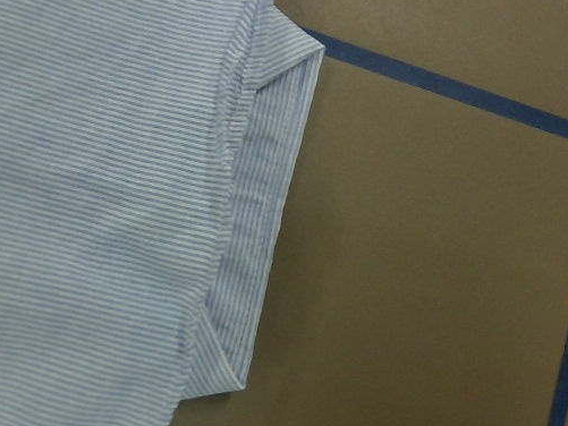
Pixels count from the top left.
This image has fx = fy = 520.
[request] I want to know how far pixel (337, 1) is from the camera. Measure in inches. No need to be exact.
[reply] 10
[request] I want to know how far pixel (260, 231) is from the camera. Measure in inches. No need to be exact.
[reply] 10
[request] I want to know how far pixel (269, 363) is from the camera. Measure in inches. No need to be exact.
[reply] 10
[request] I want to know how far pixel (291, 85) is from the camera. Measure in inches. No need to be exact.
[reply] 10
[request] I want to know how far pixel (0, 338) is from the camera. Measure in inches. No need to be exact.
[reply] 8
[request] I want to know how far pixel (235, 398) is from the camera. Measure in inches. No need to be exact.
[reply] 9
